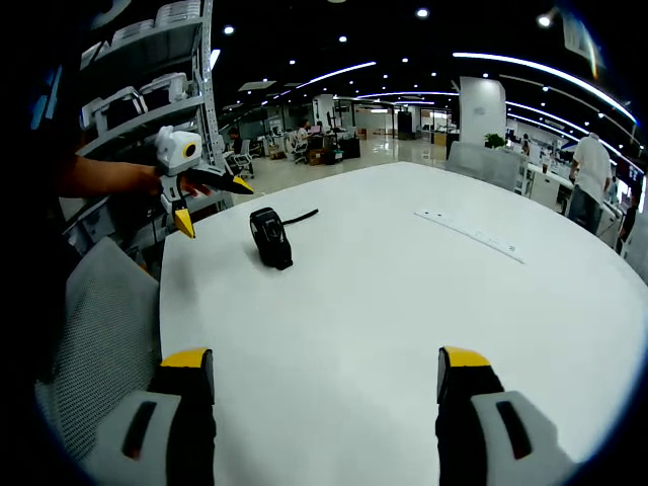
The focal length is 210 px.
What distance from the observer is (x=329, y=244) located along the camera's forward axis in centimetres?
40.1

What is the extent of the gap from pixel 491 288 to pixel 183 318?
477mm

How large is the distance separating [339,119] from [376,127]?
107.2 cm

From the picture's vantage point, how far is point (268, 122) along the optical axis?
544.2 cm

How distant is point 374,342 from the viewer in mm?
221

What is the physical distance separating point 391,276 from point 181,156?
15.04 inches

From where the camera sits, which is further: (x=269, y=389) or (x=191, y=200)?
(x=191, y=200)

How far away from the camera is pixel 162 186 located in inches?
10.26

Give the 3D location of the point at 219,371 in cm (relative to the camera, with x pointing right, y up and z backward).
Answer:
(-12.4, -13.9, -19.4)

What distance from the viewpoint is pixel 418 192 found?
0.614 metres

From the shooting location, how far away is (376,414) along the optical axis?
0.151 metres

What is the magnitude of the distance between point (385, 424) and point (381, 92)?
7.159 m

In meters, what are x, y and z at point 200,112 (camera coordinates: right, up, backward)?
(-0.881, 0.955, -1.069)

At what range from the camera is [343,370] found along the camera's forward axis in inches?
7.72

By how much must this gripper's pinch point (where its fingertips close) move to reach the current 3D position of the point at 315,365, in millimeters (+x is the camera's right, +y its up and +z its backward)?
(-17, -60, -78)

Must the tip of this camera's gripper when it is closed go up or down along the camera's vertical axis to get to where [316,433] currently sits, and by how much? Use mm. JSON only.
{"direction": "down", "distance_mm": 102}

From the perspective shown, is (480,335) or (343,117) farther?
(343,117)

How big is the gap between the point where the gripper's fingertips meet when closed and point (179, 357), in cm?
9.3

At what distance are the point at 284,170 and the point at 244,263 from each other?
449.0 centimetres

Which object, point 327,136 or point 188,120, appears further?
point 327,136

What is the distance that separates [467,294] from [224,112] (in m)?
7.075

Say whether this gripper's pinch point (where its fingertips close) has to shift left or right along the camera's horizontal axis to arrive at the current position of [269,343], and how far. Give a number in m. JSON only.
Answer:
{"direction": "left", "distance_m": 0.072}

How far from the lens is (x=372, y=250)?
0.373 m

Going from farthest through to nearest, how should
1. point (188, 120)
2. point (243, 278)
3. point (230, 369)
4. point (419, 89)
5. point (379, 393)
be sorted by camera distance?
point (419, 89)
point (188, 120)
point (243, 278)
point (230, 369)
point (379, 393)

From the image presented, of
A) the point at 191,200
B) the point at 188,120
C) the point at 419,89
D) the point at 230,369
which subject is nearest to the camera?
the point at 230,369

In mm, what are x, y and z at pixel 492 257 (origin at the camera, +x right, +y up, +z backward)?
(313, -14, -319)

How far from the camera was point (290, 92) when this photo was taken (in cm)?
506.8
